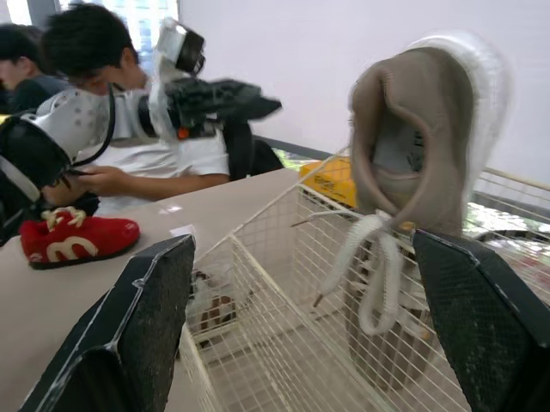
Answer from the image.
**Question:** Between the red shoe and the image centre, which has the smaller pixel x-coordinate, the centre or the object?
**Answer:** the object

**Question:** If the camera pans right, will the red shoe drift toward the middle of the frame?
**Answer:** no

